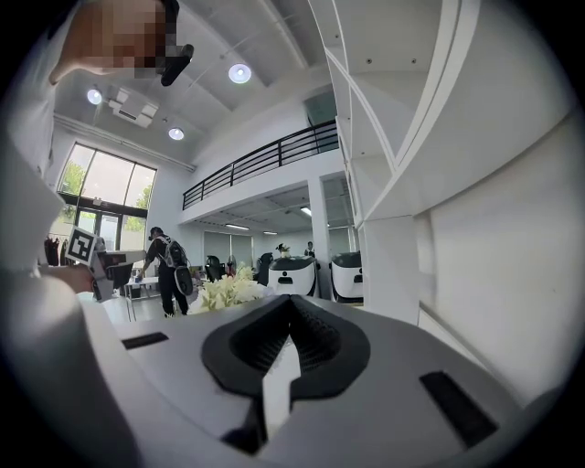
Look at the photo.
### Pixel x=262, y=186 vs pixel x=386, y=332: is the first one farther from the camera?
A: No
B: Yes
B

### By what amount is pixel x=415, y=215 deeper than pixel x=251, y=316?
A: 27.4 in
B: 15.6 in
B

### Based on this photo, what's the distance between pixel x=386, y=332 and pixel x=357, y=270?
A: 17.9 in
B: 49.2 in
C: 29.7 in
B

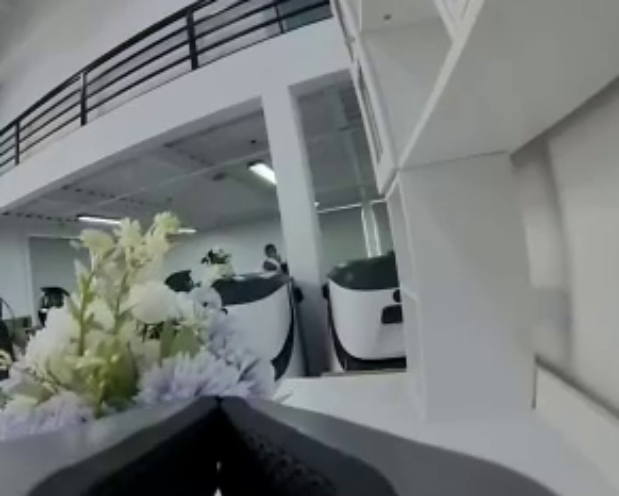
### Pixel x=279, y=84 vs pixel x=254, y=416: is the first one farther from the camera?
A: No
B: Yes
B

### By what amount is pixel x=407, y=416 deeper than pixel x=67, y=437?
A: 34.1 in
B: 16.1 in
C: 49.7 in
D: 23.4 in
D

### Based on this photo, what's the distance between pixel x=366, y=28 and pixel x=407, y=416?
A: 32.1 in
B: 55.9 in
A

